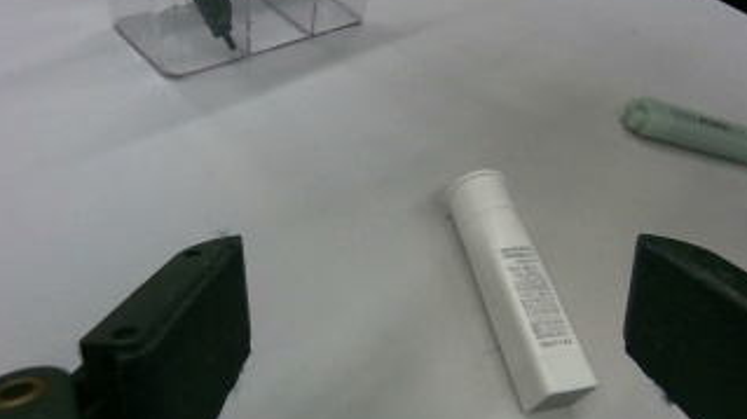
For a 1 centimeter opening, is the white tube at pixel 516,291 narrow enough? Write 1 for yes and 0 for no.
0
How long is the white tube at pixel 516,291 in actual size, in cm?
8.9 centimeters
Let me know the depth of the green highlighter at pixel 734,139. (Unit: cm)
28.3 centimeters
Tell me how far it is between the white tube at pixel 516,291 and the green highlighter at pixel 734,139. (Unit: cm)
19.9 centimeters
